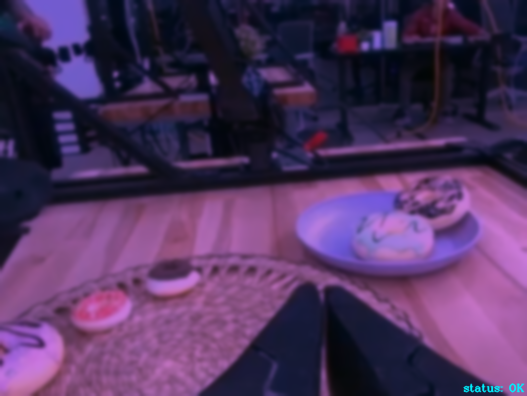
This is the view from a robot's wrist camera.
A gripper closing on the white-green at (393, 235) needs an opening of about 8.0 centimeters.
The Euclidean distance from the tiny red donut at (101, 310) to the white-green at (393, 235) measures 27.9 centimeters.
